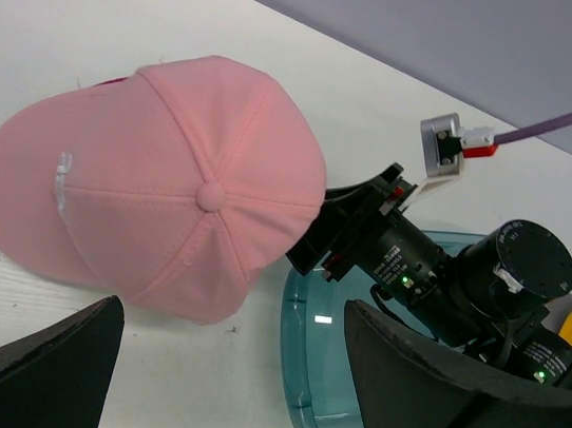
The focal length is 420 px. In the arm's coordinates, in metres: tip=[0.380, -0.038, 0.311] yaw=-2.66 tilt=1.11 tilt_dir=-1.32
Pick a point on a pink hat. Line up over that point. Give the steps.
Pink hat: pixel (153, 187)
Going straight down, the gripper lands at: (162, 313)
Error right in the image ~ -0.018 m
Error up in the image ~ 0.062 m
Image right, in the arm's axes = (cos(yaw), sin(yaw)) = (cos(-2.66), sin(-2.66)) = (-0.886, -0.463)
Image up, in the arm's axes = (-sin(yaw), cos(yaw)) = (0.463, -0.886)
Move = error right * image right + error up * image up = -0.018 * (-0.886, -0.463) + 0.062 * (0.463, -0.886) = (0.045, -0.047) m
New position = tip + move = (0.380, -0.038) + (0.045, -0.047) = (0.425, -0.085) m
Distance to move = sqrt(0.045**2 + (-0.047)**2) = 0.065 m
Lined up before the move (within 0.02 m)? 0.065 >= 0.02, so no
